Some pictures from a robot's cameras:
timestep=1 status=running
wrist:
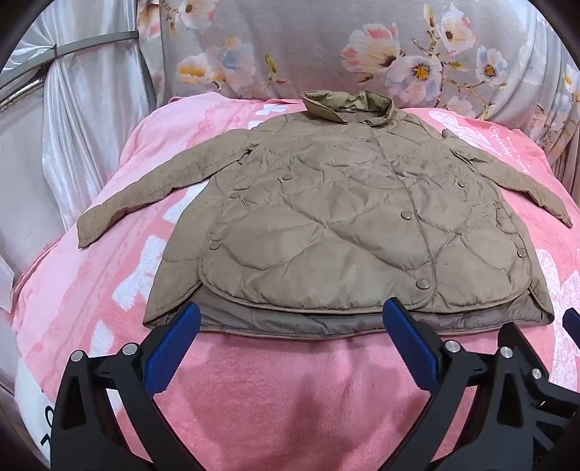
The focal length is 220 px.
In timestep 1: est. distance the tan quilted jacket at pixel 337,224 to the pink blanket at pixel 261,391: 171 mm
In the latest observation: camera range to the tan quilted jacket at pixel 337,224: 220 mm
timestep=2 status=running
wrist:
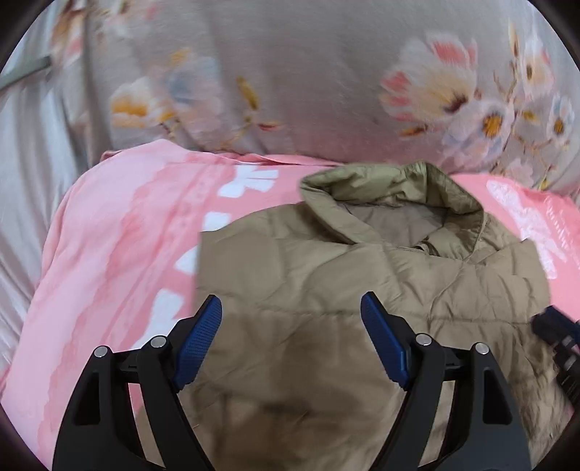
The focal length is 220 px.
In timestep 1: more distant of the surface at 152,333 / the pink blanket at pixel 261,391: the pink blanket at pixel 261,391
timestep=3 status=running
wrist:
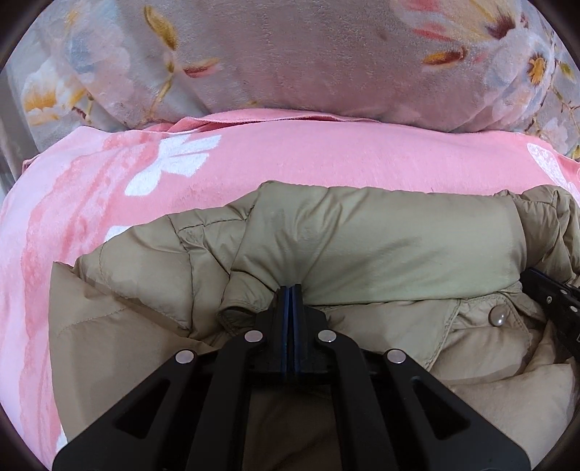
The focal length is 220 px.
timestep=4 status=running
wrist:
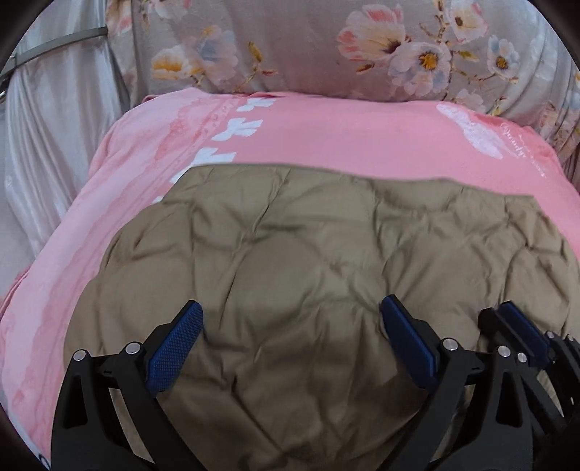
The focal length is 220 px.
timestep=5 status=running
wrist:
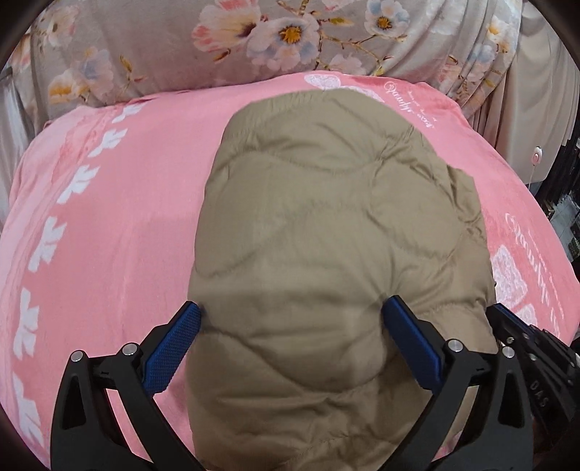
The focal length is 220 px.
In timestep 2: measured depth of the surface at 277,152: 439 mm
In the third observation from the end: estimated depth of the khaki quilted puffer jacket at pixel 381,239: 98 mm
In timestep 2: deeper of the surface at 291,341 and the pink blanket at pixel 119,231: the pink blanket at pixel 119,231
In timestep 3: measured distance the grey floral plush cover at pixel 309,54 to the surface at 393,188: 156 mm
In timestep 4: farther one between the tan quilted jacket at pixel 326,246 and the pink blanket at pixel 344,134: the pink blanket
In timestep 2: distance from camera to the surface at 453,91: 230 mm
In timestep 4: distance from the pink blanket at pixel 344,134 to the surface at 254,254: 342 mm
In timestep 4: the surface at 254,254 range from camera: 135 mm
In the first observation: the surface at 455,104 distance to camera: 536 mm
